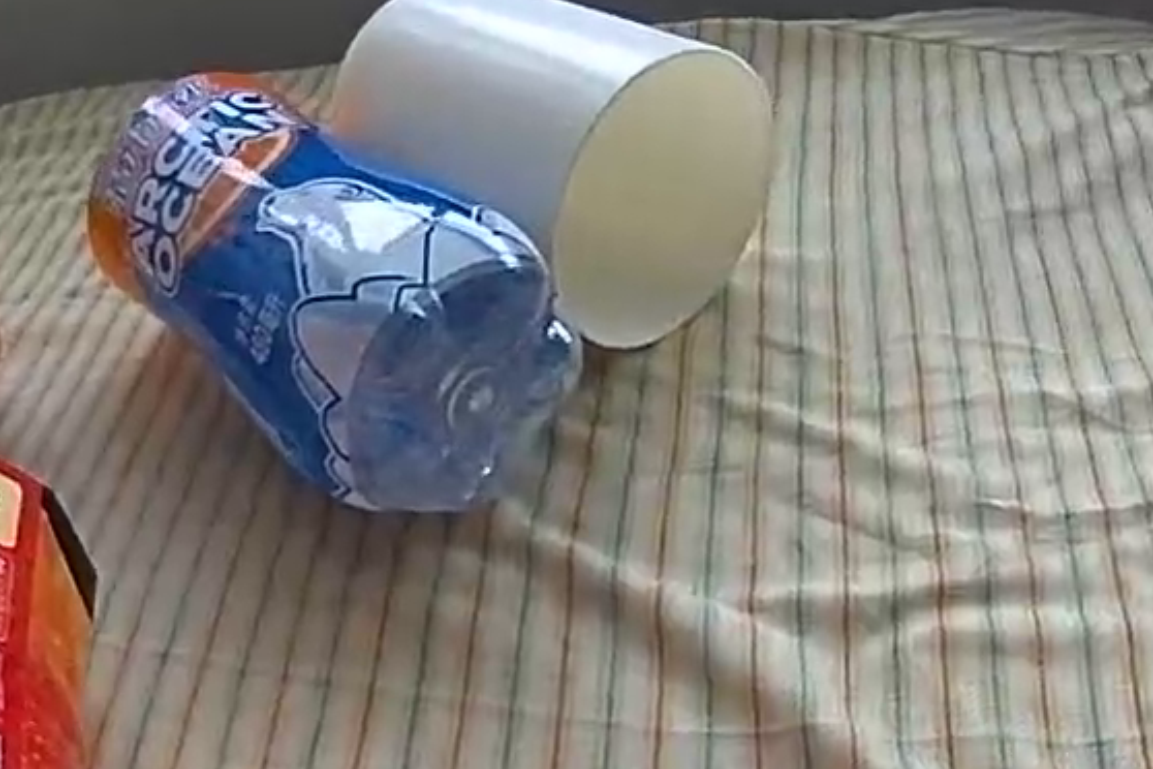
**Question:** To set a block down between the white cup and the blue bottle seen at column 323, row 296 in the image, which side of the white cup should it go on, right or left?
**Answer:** left

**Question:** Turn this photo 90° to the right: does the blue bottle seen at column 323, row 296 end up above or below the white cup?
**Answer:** above

